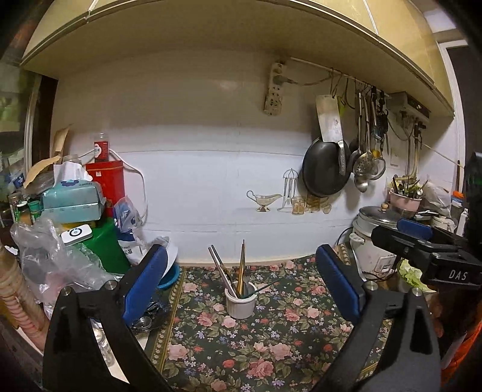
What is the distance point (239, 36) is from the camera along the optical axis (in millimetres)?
413

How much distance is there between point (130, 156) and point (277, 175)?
53.5 cm

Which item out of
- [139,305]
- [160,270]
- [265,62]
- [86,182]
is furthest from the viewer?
[265,62]

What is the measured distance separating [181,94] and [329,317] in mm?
871

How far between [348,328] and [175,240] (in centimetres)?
67.8

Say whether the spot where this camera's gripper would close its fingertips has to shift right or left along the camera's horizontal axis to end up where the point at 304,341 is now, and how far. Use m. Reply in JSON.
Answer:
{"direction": "right", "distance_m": 0.170}

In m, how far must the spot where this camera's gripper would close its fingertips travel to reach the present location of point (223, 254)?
0.606

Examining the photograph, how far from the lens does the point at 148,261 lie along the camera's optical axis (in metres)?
0.090

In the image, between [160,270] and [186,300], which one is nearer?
[160,270]

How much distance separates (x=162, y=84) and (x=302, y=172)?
58.6cm

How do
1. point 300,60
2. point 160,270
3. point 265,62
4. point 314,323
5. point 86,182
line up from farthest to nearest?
point 265,62, point 300,60, point 314,323, point 86,182, point 160,270

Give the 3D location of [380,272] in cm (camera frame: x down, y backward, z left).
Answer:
(31.7, -54.4, -56.7)

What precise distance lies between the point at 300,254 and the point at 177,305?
1.761ft

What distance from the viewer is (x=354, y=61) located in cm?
41.4

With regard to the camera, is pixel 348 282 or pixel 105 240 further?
pixel 105 240

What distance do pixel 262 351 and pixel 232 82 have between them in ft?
2.674

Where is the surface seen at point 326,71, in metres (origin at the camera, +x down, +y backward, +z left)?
(-0.494, -0.565, -0.341)

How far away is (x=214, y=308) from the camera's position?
491mm

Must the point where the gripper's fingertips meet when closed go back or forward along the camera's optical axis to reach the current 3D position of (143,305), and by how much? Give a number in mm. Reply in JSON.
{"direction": "back", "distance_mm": 58}

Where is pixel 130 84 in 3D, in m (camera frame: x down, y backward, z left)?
(-0.397, -0.494, 0.401)

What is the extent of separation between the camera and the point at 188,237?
2.170 feet

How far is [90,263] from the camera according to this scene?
27.3 cm

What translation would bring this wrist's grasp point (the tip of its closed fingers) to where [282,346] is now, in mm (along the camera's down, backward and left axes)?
(362, -224, -108)

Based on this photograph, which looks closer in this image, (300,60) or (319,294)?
(300,60)

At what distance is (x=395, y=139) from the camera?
2.299 feet

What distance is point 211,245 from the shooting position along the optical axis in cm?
68.0

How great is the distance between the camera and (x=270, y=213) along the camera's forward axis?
0.685 meters
